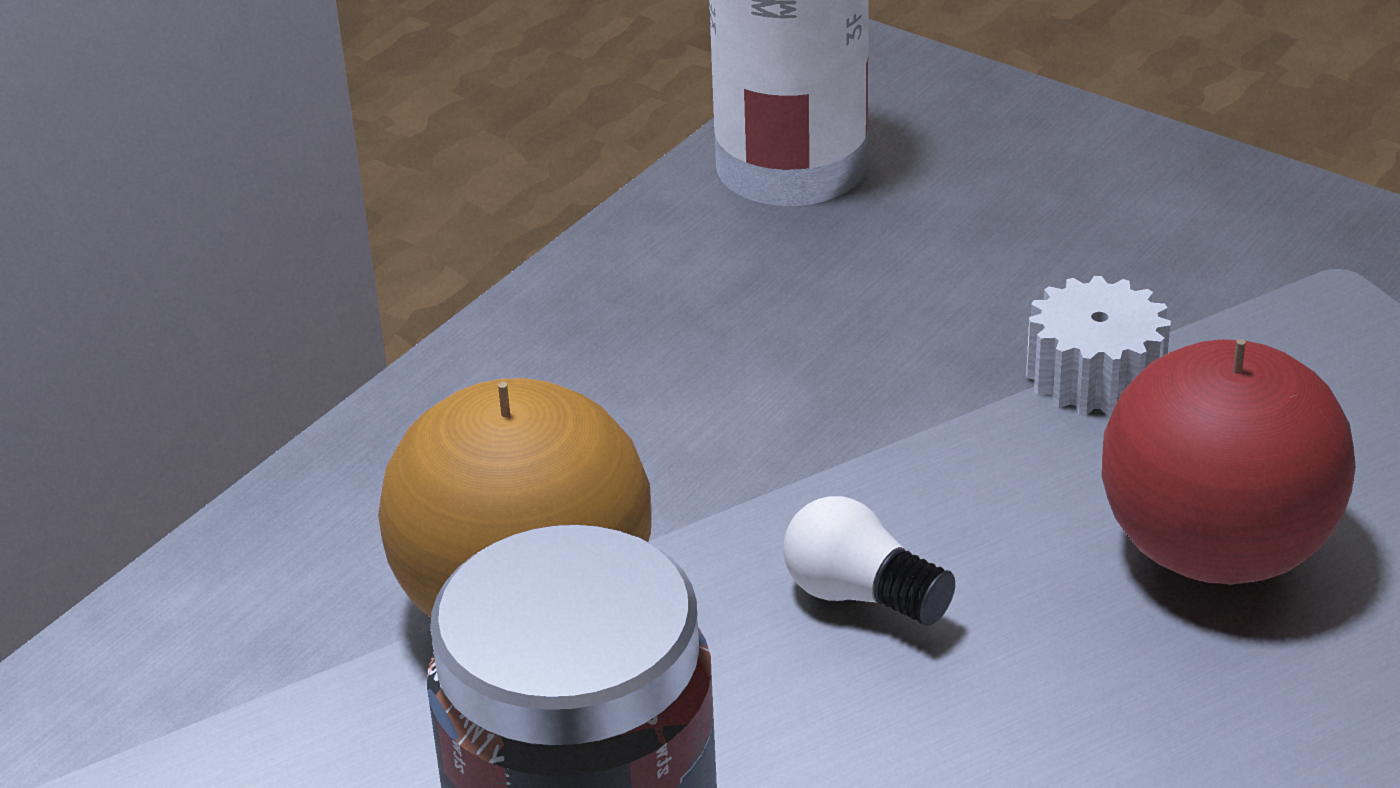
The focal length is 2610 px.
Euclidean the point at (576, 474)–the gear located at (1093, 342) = 18.8 centimetres
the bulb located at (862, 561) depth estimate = 72.5 centimetres
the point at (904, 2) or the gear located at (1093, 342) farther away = the point at (904, 2)
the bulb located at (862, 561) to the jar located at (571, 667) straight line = 16.7 centimetres
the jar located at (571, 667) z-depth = 57.5 centimetres
